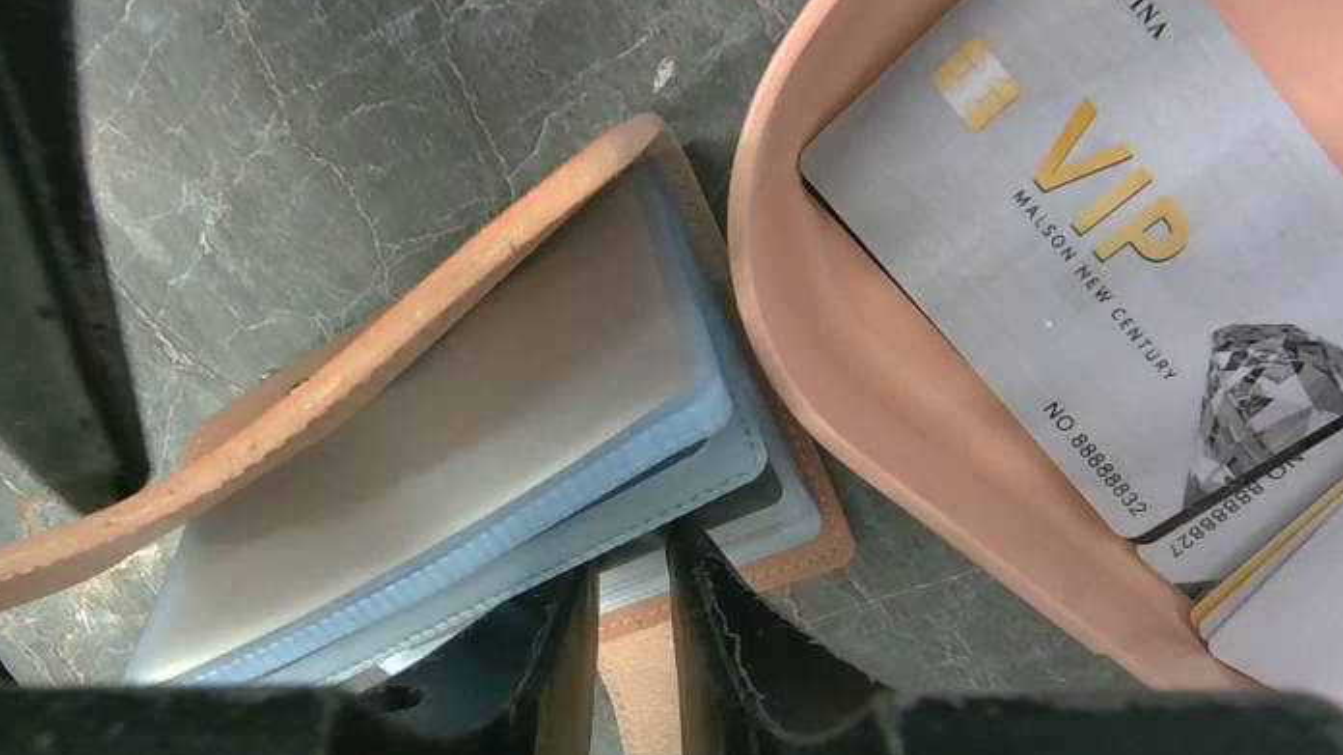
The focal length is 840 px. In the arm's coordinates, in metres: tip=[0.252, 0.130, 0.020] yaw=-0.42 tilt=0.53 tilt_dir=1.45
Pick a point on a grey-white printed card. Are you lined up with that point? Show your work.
Grey-white printed card: pixel (1077, 176)
Going straight down, the gripper lands at: (637, 532)
Error right in the picture: about 0.065 m
Error up in the picture: about 0.062 m
Picture right, in the arm's axes = (cos(yaw), sin(yaw)) = (cos(-0.42), sin(-0.42)) = (0.913, -0.408)
Picture up, in the arm's axes = (-sin(yaw), cos(yaw)) = (0.408, 0.913)
Move = error right * picture right + error up * picture up = 0.065 * (0.913, -0.408) + 0.062 * (0.408, 0.913) = (0.085, 0.030) m
Goal = tip + move = (0.252, 0.130) + (0.085, 0.030) = (0.337, 0.160) m
Distance to move = sqrt(0.085^2 + 0.030^2) = 0.090 m
Lined up (within 0.02 m)? 0.090 >= 0.02, so no
